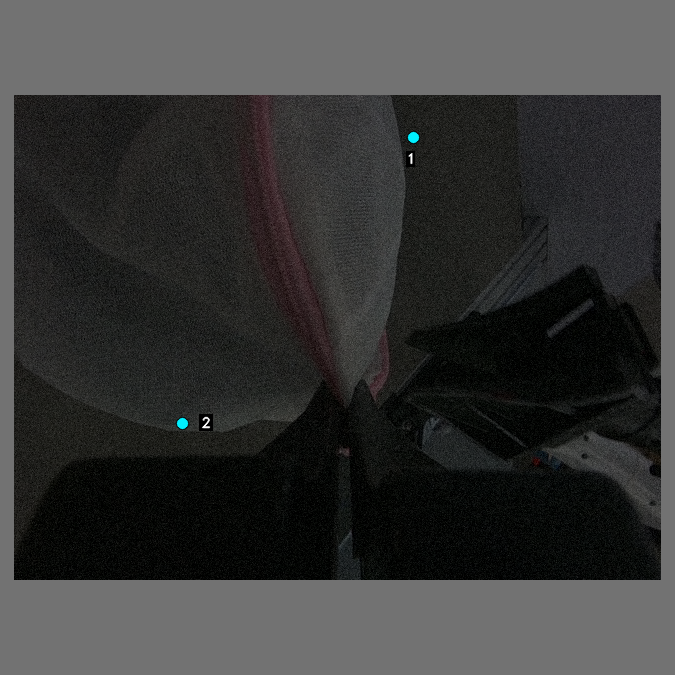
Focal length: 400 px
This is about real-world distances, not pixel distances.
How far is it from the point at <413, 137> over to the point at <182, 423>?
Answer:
32.4cm
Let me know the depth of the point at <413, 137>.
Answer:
36.3cm
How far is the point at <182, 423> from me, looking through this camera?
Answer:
17.0cm
